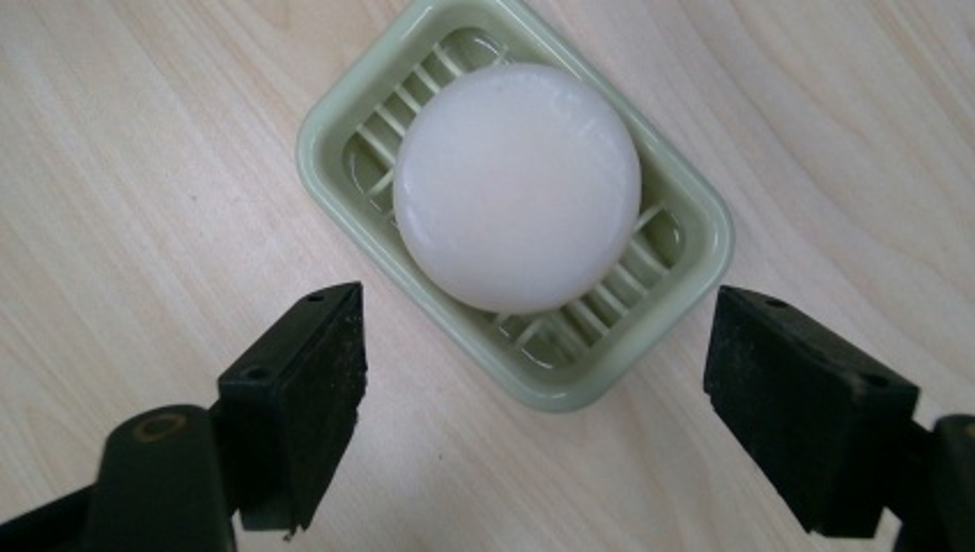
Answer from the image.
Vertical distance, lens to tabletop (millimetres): 179
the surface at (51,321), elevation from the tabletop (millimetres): 0
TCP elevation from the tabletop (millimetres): 67
